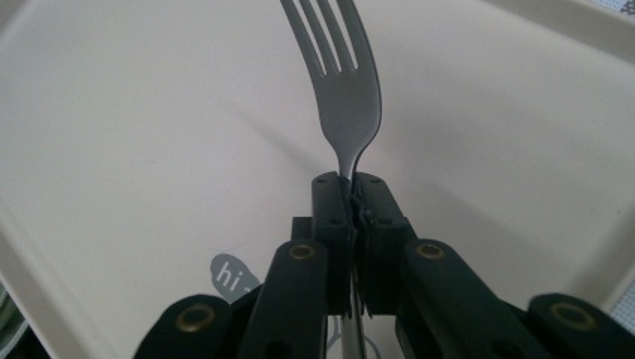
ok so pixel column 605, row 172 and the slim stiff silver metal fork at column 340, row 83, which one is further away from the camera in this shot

pixel column 605, row 172

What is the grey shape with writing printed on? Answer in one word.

Tray

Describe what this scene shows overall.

A black robotic gripper holds a metal fork upright between its jaws, with the tines pointing toward the top of the picture. Behind it is a plain, pale tray with raised edges and a small grey printed shape that reads "hi". Bits of a patterned surface show at the corners beyond the tray.

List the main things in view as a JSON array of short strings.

["fork", "black gripper", "pale tray", "grey speech-bubble shape with the word hi", "patterned surface"]

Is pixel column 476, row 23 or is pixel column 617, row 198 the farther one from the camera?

pixel column 476, row 23

